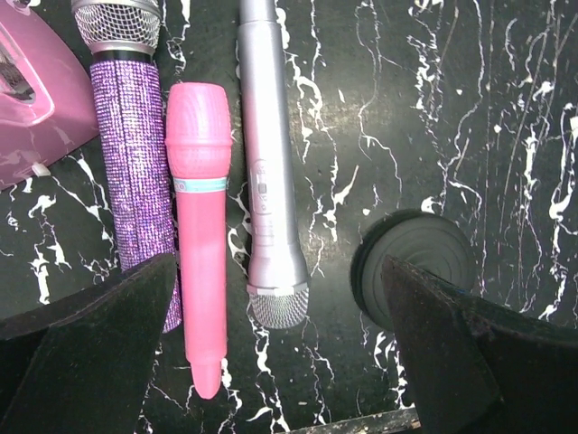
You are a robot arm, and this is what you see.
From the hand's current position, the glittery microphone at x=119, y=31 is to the left.
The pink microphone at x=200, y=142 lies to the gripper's left.
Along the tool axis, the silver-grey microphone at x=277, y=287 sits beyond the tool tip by 4 centimeters.
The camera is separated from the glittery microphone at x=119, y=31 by 21 centimeters.
